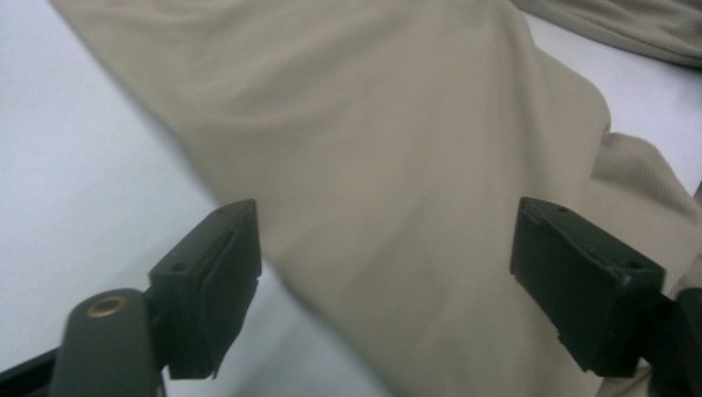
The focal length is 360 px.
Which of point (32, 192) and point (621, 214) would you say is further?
point (621, 214)

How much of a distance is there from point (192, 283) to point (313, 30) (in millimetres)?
164

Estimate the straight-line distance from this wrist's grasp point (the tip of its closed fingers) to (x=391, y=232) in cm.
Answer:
2.6

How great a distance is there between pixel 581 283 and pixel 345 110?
0.393ft

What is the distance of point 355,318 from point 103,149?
11.8 cm

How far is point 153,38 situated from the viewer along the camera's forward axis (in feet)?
0.57

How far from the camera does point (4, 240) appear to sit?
12.0 cm

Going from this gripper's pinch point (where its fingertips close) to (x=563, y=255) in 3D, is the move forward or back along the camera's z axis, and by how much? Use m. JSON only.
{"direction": "back", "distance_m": 0.036}

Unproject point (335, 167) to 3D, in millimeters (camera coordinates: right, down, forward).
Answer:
(-7, -13, 149)

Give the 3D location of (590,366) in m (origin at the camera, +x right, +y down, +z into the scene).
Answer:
(0.047, 0.033, 0.071)

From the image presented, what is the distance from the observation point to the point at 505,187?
153 millimetres

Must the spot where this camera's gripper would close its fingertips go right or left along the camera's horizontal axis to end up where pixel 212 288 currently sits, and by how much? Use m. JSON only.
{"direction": "left", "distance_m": 0.036}

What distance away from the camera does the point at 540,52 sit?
0.661ft

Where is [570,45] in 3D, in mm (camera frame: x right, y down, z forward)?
(128, -89, 208)

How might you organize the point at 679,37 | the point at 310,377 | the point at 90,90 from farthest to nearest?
the point at 679,37
the point at 90,90
the point at 310,377

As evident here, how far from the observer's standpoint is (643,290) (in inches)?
2.50

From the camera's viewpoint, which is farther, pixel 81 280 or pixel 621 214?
pixel 621 214

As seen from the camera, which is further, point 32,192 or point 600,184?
point 600,184

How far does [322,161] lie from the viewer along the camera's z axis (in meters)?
0.15

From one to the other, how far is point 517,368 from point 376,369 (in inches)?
1.88

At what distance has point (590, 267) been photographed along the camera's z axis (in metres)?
0.07

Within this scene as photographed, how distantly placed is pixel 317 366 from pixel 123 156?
10.9 centimetres

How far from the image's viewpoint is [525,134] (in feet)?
0.55

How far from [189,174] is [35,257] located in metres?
0.06

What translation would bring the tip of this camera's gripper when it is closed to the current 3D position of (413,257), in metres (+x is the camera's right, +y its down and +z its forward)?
(0.013, 0.014, 0.020)

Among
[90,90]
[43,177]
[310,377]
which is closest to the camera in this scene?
[310,377]

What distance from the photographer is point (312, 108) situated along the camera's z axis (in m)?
0.16
